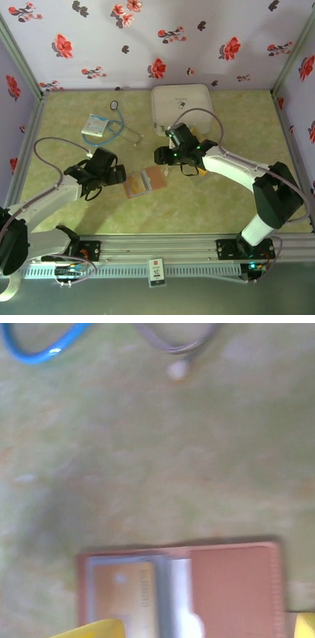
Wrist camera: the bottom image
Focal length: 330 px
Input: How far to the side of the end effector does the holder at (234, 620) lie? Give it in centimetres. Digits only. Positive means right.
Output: +1.8
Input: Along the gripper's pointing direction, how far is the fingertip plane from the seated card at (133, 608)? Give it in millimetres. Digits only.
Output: 108
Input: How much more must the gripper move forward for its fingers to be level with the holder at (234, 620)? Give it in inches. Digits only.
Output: 3.3
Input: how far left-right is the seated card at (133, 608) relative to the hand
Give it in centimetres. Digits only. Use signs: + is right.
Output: -5.1
